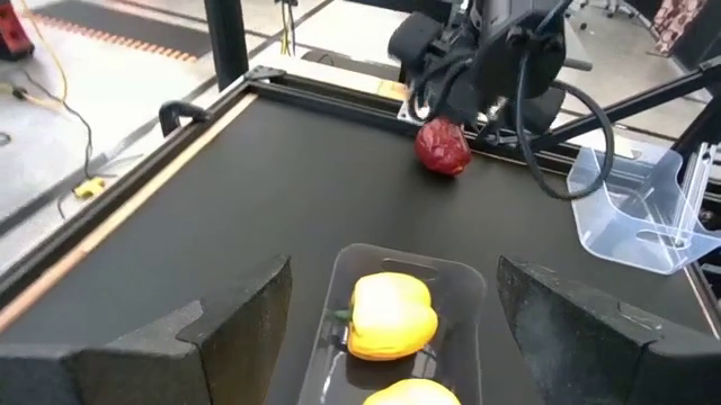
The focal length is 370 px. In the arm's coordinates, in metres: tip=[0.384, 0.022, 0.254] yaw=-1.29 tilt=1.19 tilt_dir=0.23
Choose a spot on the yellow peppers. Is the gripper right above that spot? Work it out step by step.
Yellow peppers: pixel (392, 315)
Where the gripper would land: below the image
Gap right in the image ≈ 0.039 m
Gap up in the image ≈ 0.100 m
Image right, in the arm's axes = (cos(yaw), sin(yaw)) = (cos(-1.29), sin(-1.29)) = (0.277, -0.961)
Image up, in the arm's axes = (-sin(yaw), cos(yaw)) = (0.961, 0.277)
Move = gap right * image right + gap up * image up = 0.039 * (0.277, -0.961) + 0.100 * (0.961, 0.277) = (0.107, -0.010) m
Target = tip + move = (0.384, 0.022) + (0.107, -0.010) = (0.491, 0.012) m
Distance to move = sqrt(0.107^2 + (-0.010)^2) = 0.107 m
Lined up (within 0.02 m)? 0.107 >= 0.02, so no
